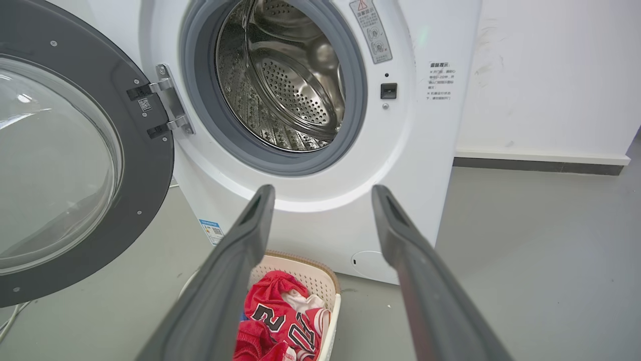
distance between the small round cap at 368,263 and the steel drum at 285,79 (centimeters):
59.8
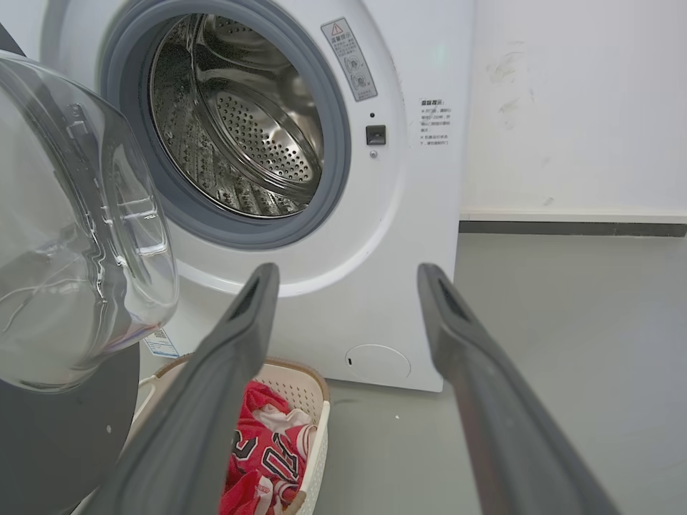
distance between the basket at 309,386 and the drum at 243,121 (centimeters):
61.2
